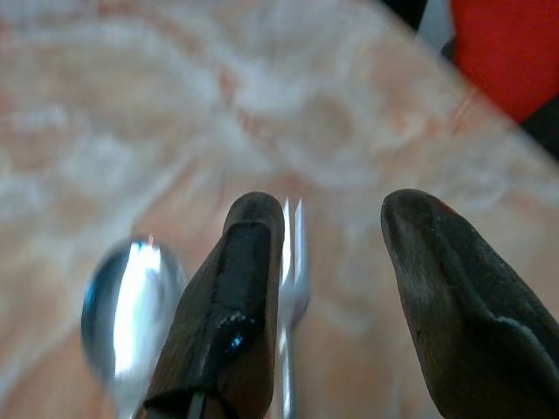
**Is the spot at (135, 140) more remote from the camera than the fork at pixel (292, 287)?
a. Yes
b. No**
a

**Is the spot at (285, 313) more remote from the camera than the spot at (503, 272)?
a. No
b. Yes**
b

**Is the spot at (90, 395) more remote from the camera than the spot at (279, 151)?
a. Yes
b. No**
b

